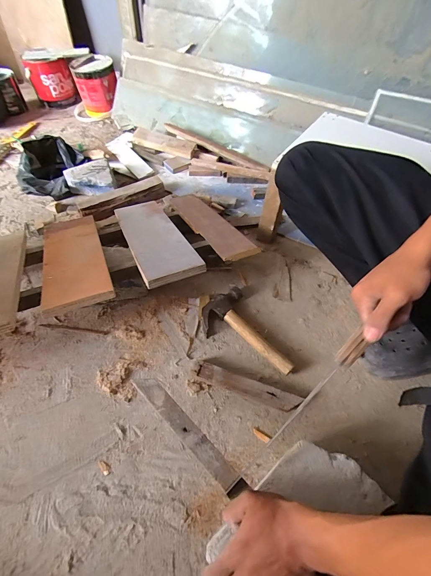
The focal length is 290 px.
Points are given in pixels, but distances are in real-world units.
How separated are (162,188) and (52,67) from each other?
686mm

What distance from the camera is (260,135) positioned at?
3.073 ft

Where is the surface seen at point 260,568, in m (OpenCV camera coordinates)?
(0.048, 0.302, 0.309)

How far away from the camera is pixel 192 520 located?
0.421 m

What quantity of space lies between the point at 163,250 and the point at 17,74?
154.4 cm

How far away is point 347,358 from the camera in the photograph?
0.343m

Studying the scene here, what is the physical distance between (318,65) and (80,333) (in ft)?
3.171

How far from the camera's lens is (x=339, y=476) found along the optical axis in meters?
0.405

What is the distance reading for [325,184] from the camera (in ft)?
1.460

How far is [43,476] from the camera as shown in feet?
1.467

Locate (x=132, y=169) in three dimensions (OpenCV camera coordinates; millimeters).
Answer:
(-265, -375, 908)

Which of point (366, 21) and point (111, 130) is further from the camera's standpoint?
point (111, 130)

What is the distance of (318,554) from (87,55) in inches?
57.10

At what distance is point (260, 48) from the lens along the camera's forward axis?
0.889 meters

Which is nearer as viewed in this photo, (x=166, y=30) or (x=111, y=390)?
(x=111, y=390)

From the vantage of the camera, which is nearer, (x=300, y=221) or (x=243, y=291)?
(x=300, y=221)

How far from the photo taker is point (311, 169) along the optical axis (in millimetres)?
456

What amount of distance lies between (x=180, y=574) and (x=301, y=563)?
186 millimetres

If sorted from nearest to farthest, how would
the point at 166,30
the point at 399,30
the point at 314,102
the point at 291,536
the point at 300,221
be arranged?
the point at 291,536 → the point at 300,221 → the point at 399,30 → the point at 314,102 → the point at 166,30

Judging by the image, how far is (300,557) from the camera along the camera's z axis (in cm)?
30.7

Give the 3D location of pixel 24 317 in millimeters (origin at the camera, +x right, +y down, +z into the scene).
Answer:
(-400, 61, 598)

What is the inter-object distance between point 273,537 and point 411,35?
1.083 metres

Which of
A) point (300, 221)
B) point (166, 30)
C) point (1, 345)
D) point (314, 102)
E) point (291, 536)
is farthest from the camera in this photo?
point (166, 30)
